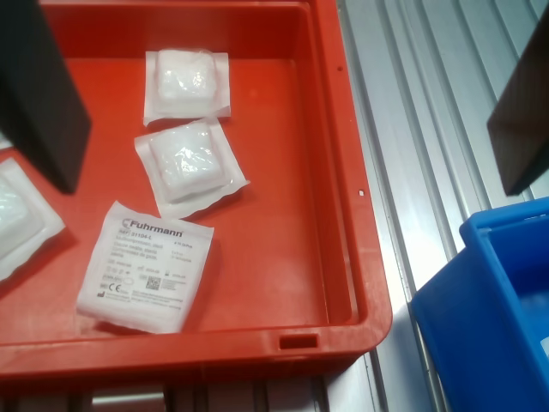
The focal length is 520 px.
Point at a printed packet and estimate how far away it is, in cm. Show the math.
Position in the image: (147, 264)
Endpoints: (127, 327), (159, 218)
Size in the image = sqrt((159 - 127)^2 + (327 - 218)^2) = 114 px
Real size ≈ 7.6 cm
Distance = focal length * real size / size in the image = 520 * 7.6 / 114 = 34.7 cm
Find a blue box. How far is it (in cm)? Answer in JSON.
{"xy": [497, 292], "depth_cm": 27.3}
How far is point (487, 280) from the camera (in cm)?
28.0
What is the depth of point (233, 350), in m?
0.283
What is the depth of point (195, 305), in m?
0.371
